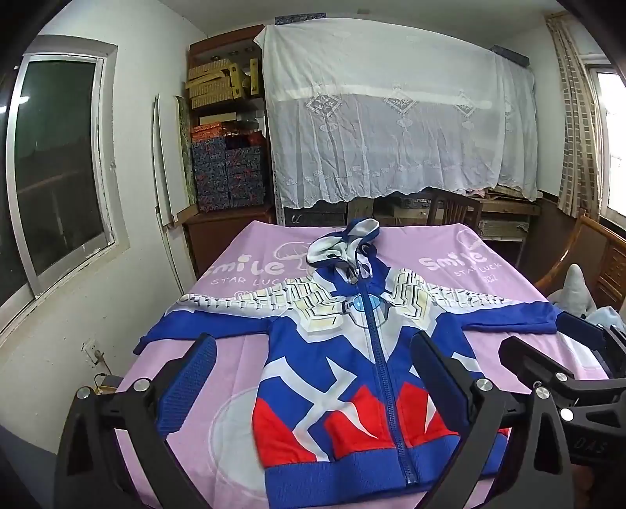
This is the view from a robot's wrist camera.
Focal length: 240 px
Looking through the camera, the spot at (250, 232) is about seventy-seven centimetres away.
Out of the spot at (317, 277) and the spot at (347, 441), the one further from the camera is the spot at (317, 277).
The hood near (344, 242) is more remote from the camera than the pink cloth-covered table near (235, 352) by thirty-one centimetres.
